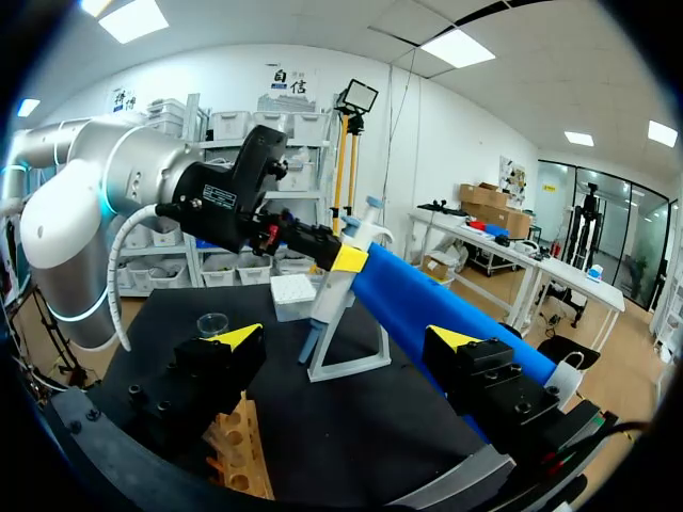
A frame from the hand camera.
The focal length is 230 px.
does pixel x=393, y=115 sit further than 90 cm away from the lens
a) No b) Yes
b
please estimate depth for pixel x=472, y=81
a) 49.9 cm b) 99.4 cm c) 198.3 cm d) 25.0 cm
c
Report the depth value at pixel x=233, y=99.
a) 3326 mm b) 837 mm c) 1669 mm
c
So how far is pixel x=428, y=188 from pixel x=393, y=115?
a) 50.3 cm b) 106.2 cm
b
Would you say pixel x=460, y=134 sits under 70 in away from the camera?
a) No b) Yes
a
